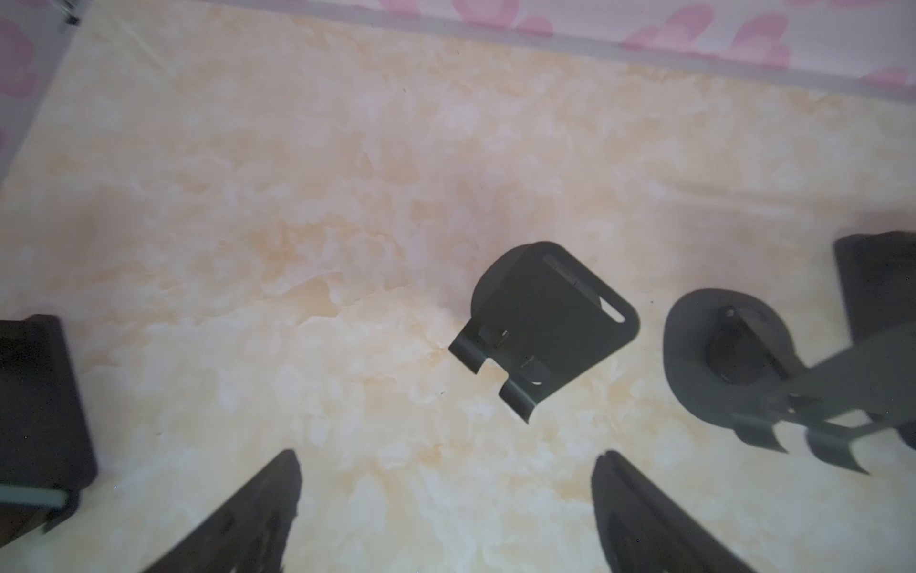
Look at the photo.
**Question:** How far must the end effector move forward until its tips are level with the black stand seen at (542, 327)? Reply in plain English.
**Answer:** To be level with the black stand seen at (542, 327), the gripper must still advance 7.0 centimetres.

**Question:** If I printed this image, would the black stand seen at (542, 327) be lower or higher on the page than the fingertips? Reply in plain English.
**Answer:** In the image, the black stand seen at (542, 327) appears higher than the fingertips.

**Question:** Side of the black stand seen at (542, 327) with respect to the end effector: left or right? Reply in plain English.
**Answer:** With respect to the fingers, the black stand seen at (542, 327) is located on the right.

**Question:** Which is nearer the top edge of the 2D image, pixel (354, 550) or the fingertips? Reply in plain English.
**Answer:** The fingertips are nearer the top of the 2D image than pixel (354, 550).

